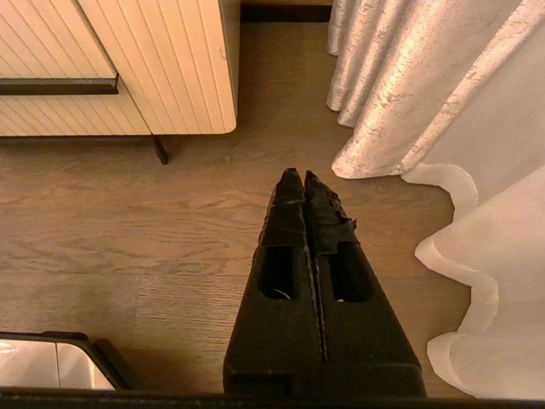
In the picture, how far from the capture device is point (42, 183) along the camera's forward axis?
970 mm

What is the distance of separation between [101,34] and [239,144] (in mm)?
524

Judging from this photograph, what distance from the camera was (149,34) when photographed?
21.11 inches

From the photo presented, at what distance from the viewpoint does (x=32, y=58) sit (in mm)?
550

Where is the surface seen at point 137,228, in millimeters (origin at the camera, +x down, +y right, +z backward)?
(61, -344, -921)

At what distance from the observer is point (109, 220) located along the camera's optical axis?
3.053 feet

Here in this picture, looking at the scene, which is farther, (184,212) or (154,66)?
(184,212)

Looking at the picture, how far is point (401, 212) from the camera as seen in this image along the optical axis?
3.068 feet

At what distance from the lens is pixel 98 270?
877 mm

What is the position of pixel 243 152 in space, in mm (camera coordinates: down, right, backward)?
(-143, -80, -1011)

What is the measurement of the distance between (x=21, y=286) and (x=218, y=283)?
0.476 m

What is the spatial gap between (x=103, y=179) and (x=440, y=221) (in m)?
0.889

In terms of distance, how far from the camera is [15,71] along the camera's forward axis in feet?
1.875

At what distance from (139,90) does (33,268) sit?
55.8cm

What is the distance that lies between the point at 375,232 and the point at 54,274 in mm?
794

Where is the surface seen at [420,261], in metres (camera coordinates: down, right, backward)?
(0.137, 0.355, -0.879)

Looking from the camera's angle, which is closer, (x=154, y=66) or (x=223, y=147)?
(x=154, y=66)

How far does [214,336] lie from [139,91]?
534mm

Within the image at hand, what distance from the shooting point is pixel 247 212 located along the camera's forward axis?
36.94 inches

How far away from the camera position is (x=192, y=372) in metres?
0.779

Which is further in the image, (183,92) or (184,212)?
(184,212)
